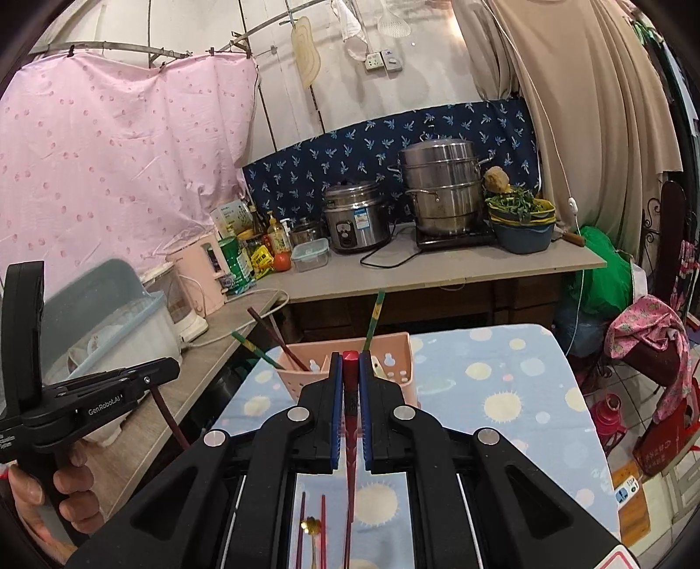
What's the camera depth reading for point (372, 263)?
934 mm
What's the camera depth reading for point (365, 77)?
1021 mm
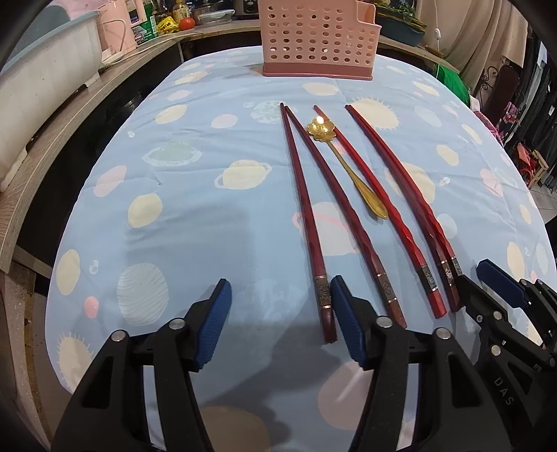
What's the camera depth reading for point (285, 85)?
253 mm
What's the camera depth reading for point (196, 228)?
146 mm
